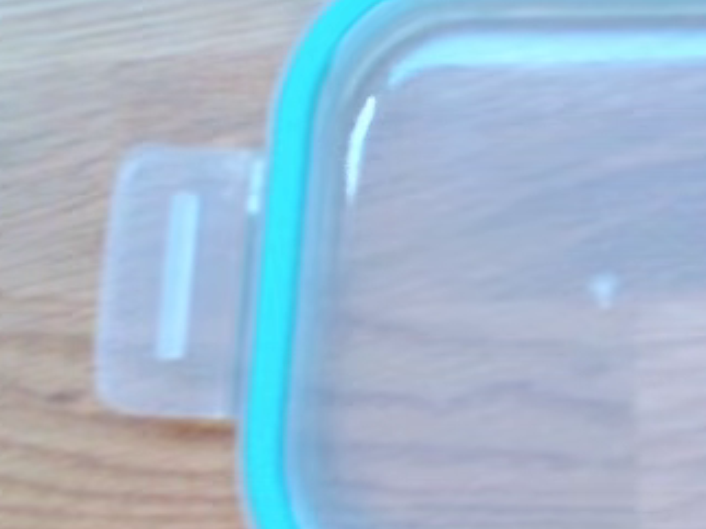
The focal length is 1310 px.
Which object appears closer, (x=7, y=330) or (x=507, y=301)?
(x=507, y=301)

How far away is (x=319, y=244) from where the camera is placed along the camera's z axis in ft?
0.80

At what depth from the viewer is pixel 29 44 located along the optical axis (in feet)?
0.88

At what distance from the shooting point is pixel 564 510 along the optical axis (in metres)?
0.23

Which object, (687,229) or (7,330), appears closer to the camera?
(687,229)

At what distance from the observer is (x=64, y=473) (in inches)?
9.90

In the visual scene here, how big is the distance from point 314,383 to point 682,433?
0.219 ft

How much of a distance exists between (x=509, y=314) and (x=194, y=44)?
0.08m

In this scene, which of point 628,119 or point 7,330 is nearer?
point 628,119

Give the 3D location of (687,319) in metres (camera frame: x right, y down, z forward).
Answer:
(0.059, 0.010, 0.230)

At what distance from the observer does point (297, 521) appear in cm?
22.9

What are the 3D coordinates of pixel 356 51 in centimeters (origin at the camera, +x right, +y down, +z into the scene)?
(0.1, -4.0, 24.6)

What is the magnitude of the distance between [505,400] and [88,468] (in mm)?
80

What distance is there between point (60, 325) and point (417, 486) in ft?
0.25

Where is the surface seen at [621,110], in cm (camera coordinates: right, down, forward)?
(4.9, -2.8, 23.9)

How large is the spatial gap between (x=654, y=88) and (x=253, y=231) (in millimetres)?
78

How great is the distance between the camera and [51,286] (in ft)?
0.85

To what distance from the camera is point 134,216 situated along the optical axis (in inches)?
9.55

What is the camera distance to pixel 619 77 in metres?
0.24

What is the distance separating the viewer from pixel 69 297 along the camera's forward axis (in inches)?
10.12

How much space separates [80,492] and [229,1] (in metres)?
0.10
